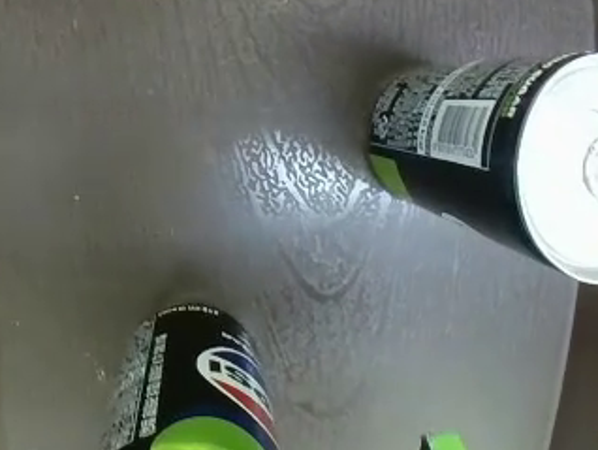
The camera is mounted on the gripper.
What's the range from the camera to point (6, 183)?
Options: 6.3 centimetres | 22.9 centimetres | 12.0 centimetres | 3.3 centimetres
22.9 centimetres
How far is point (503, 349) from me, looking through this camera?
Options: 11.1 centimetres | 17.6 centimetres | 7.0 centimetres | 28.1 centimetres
28.1 centimetres
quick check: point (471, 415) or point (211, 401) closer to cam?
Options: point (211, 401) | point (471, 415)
point (211, 401)
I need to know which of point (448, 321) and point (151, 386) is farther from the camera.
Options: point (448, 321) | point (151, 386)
point (448, 321)
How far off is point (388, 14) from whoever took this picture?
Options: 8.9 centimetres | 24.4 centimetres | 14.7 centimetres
24.4 centimetres
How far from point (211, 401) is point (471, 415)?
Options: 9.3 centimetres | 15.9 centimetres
15.9 centimetres
